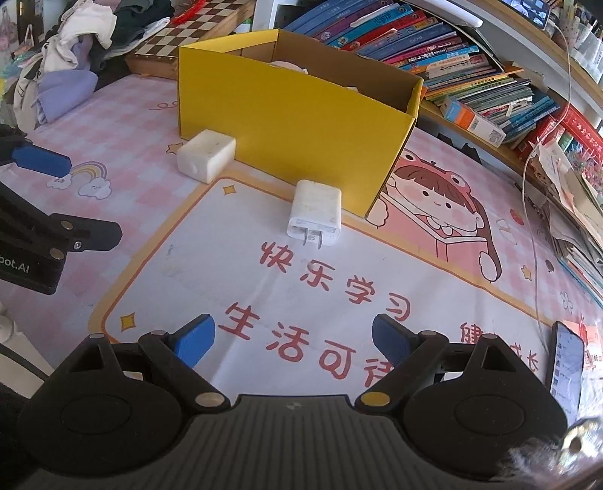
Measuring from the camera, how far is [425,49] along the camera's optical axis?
41.0 centimetres

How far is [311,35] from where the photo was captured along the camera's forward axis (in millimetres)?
480

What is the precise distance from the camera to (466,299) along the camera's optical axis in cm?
24.1

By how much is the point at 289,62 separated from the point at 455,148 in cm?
38.0

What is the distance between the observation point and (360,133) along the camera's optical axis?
21.1 cm

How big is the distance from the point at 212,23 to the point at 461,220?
1.830 feet

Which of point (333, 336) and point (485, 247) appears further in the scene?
point (485, 247)

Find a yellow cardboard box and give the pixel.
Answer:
(286, 124)

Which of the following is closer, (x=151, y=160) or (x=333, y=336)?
(x=333, y=336)

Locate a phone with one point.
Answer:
(567, 366)

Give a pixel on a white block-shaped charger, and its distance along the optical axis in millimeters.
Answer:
(205, 156), 244 millimeters

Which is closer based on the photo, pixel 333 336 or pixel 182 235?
pixel 333 336

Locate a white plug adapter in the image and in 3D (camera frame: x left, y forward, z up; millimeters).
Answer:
(316, 215), at (-19, 227, 29)

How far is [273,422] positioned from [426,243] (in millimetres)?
274

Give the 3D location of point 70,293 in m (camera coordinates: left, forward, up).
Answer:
(0.175, 0.168, -0.033)

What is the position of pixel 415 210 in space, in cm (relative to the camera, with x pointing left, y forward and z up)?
(-14.2, 30.4, 4.7)

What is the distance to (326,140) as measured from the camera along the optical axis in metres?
0.23

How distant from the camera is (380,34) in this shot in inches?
16.78

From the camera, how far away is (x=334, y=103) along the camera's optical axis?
201mm

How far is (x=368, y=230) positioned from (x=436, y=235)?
90 mm

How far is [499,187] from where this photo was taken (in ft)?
1.37
